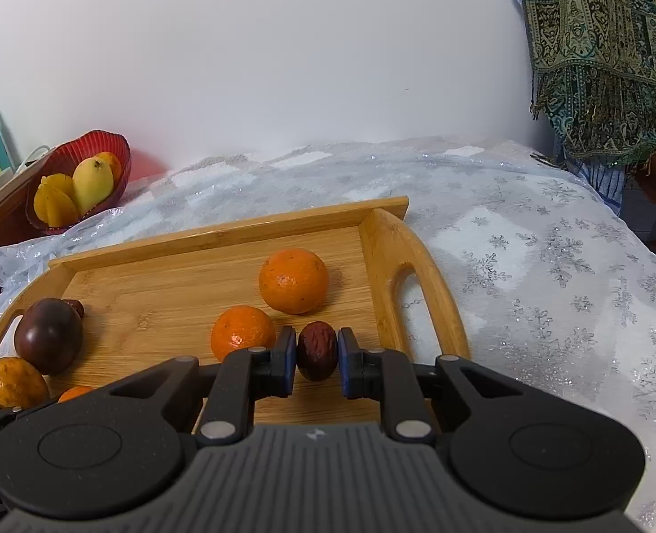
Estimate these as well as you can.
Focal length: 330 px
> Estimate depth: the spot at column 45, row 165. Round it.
Somewhere near 17 inches.
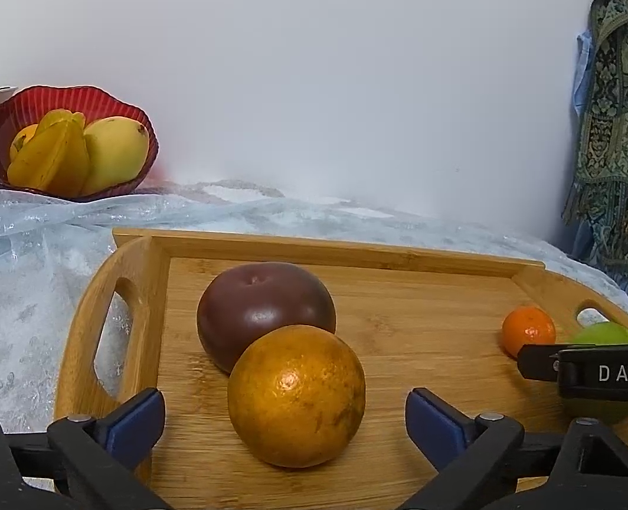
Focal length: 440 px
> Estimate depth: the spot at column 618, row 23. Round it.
Somewhere near 22 inches.
